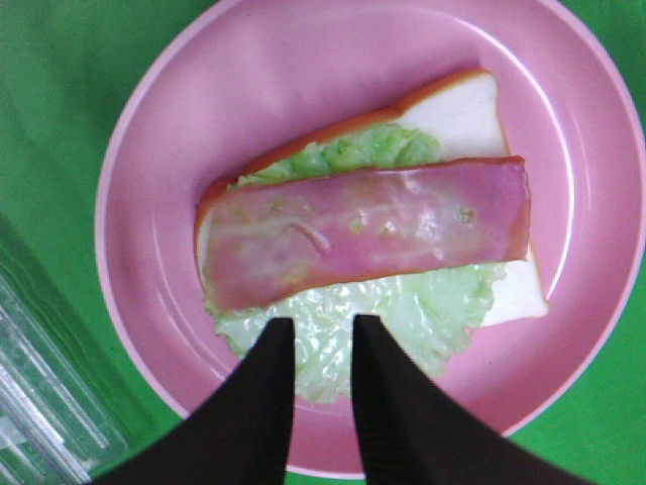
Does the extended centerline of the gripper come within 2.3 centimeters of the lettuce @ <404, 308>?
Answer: no
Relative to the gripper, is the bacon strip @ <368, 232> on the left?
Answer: no
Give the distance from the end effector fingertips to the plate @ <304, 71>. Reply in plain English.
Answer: Measured from the fingertips, the plate @ <304, 71> is 11 centimeters away.
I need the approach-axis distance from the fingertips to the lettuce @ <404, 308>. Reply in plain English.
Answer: Measured along the approach axis, the fingertips are short of the lettuce @ <404, 308> by 7 centimeters.
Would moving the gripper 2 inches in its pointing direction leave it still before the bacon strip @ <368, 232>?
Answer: yes
